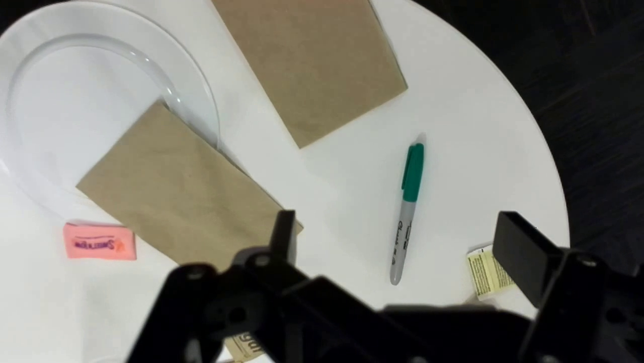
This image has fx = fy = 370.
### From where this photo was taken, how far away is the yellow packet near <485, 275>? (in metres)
Roughly 0.354 metres.

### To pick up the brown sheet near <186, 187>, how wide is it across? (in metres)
Somewhere near 0.135 metres.

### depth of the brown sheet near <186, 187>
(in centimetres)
The brown sheet near <186, 187> sits about 31.0 centimetres away.

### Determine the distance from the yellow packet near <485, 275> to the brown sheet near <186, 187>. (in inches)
roughly 11.2 inches

